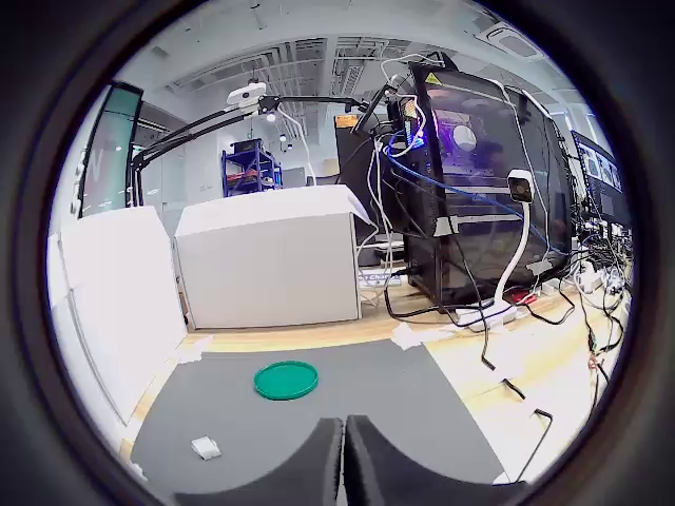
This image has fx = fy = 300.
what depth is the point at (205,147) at Approximately 4218 mm.
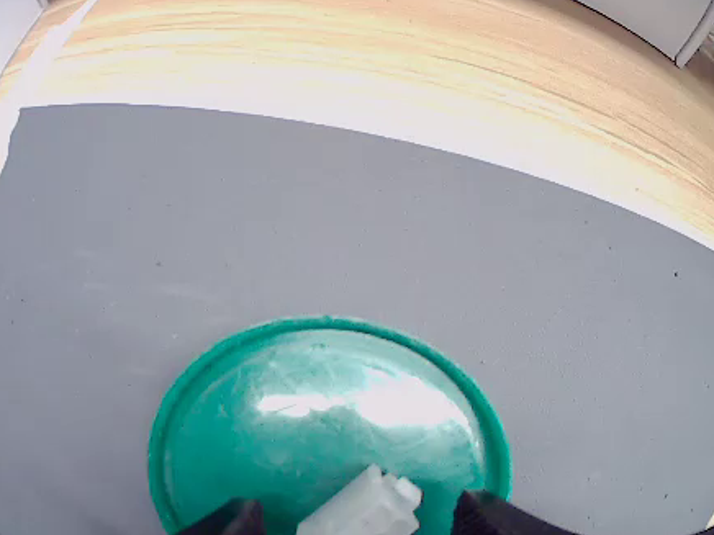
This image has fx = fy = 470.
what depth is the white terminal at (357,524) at Approximately 80 mm.
